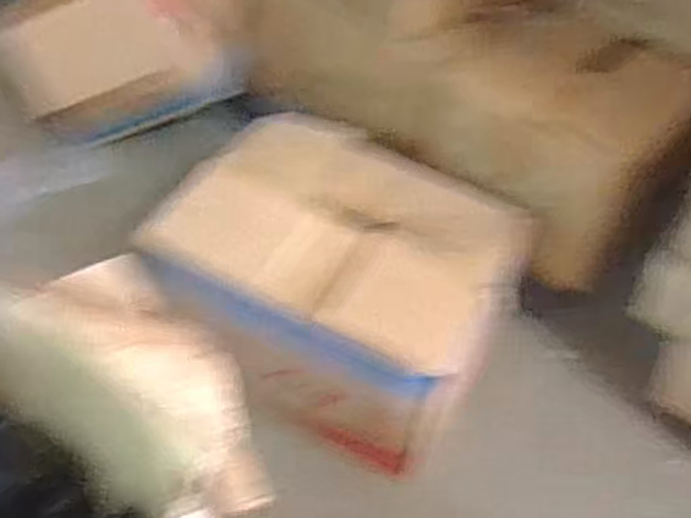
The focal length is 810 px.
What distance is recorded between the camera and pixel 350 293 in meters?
1.38

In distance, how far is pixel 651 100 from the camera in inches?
63.15

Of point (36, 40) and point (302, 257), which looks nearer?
point (302, 257)

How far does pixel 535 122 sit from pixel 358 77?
416 millimetres

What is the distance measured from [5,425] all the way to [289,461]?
0.65 m

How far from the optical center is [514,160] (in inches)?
67.67

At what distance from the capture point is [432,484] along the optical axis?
151.4cm

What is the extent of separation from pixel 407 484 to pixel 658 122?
0.85 meters

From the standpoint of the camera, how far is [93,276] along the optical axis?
101.4 centimetres

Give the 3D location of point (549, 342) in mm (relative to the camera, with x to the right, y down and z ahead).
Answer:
(456, 187, 1807)

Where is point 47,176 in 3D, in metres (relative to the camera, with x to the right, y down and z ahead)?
(-0.818, -0.226, 2.243)

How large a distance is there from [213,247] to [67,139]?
0.93m

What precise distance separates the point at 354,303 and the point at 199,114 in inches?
40.76

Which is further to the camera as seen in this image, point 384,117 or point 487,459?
point 384,117

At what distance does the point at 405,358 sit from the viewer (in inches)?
53.20

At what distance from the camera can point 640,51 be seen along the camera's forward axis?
63.96 inches

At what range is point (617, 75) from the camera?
5.333 ft

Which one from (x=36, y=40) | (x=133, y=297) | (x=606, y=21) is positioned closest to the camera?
(x=133, y=297)

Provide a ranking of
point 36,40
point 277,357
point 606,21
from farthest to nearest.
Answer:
1. point 36,40
2. point 606,21
3. point 277,357

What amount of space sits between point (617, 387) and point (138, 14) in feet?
4.89

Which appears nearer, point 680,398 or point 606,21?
point 680,398

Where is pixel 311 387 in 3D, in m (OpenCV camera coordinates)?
(-0.062, 0.234, 1.474)

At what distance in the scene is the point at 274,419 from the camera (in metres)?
1.50
